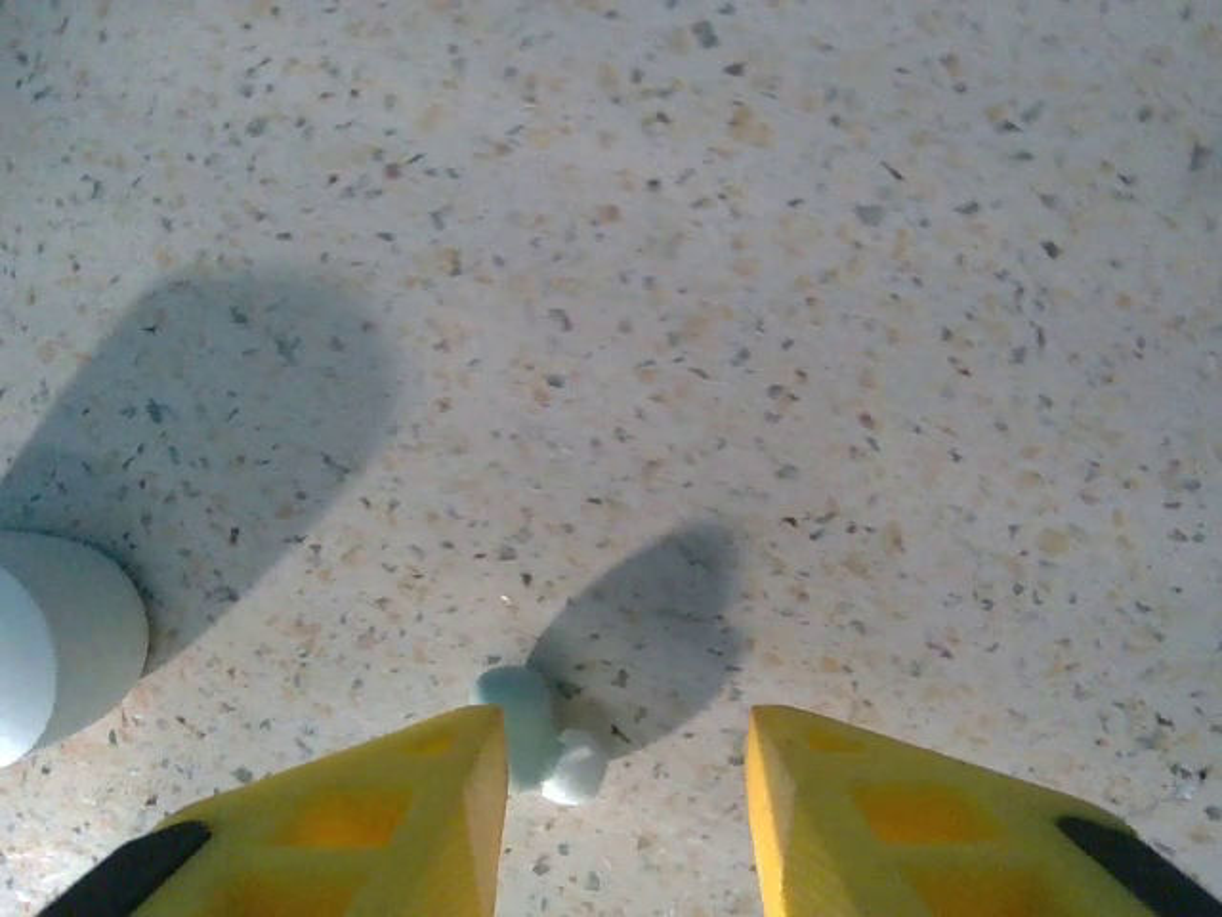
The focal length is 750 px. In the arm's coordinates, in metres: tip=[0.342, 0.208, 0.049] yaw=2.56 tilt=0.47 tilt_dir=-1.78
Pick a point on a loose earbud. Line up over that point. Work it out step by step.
Loose earbud: at (535, 738)
Spot straight below the gripper: (662, 659)
Offset right in the picture ≈ -0.020 m
Offset up in the picture ≈ -0.012 m
Picture right, in the arm's axes = (cos(yaw), sin(yaw)) = (cos(2.56), sin(2.56)) = (-0.836, 0.549)
Picture up, in the arm's axes = (-sin(yaw), cos(yaw)) = (-0.549, -0.836)
Move = offset right × picture right + offset up × picture up = -0.020 × (-0.836, 0.549) + (-0.012) × (-0.549, -0.836) = (0.023, -0.001) m
New position = tip + move = (0.342, 0.208) + (0.023, -0.001) = (0.365, 0.207) m
Distance to move = √(0.023² + (-0.001)²) = 0.023 m
Already lined up (within 0.02 m)? 0.023 ≥ 0.02, so no
